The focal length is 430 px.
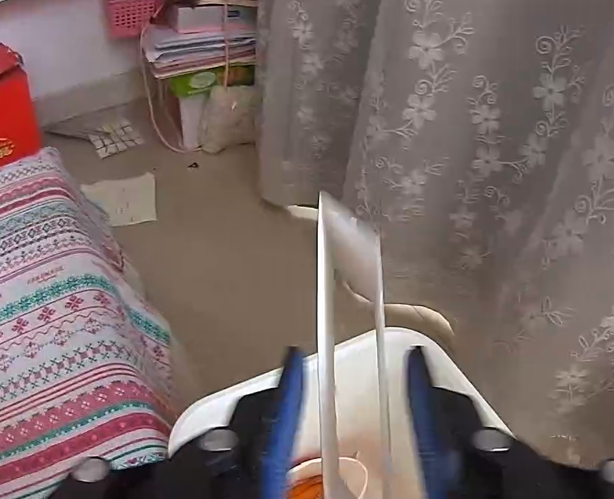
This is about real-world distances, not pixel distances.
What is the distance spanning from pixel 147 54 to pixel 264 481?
0.93 m

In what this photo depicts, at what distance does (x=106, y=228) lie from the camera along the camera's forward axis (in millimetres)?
634

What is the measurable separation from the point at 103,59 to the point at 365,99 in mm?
976

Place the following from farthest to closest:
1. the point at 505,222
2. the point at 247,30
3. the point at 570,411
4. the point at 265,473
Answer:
1. the point at 247,30
2. the point at 505,222
3. the point at 570,411
4. the point at 265,473

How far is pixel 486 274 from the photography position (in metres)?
0.53

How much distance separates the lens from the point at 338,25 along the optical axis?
0.58 m

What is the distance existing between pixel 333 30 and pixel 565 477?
64.7 cm

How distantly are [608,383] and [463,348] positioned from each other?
0.808ft

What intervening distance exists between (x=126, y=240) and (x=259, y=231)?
265 millimetres

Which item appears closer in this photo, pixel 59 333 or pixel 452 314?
pixel 59 333

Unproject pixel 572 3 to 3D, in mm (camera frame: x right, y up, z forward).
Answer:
(251, 246, 305)

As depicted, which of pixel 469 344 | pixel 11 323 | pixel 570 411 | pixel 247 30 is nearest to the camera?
pixel 11 323

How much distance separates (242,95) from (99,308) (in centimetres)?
67.8

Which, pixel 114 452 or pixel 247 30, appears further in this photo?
pixel 247 30

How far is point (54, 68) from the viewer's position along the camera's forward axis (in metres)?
1.01

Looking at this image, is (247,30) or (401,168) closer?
(401,168)

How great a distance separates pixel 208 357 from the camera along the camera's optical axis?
61.7 centimetres

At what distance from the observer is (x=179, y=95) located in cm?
89.9

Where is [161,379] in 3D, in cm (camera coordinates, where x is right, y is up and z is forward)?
(-16.2, -14.1, 43.6)

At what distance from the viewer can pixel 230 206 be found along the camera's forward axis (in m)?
0.87

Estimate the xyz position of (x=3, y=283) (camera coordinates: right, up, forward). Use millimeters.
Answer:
(-306, -31, 346)

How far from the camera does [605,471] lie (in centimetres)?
5.9

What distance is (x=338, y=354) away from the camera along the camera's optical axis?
33.0cm
